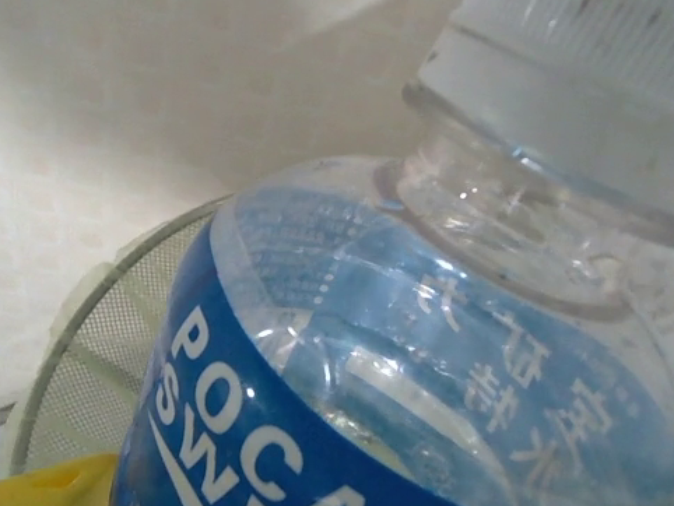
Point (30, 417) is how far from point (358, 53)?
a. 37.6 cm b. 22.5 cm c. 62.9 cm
a
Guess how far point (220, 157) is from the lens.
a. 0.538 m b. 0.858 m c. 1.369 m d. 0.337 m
a
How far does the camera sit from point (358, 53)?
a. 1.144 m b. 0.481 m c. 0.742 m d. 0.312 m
b
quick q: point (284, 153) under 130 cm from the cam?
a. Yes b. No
a
